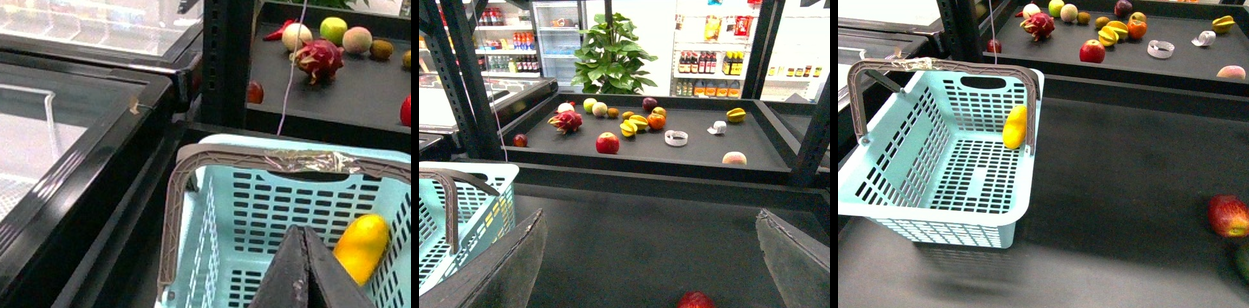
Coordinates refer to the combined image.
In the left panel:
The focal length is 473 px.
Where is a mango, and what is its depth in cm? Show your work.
Location: (362, 247)
Endpoints: (344, 233), (381, 258)
Size in the image = √((381 - 344)² + (258 - 233)²) = 45 px
Actual size ≈ 5.6 cm
Depth = focal length · actual size / size in the image = 473 · 5.6 / 45 = 58.9 cm
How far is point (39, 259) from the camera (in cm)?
46.5
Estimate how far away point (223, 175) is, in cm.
63.0
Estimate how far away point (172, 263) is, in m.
0.377
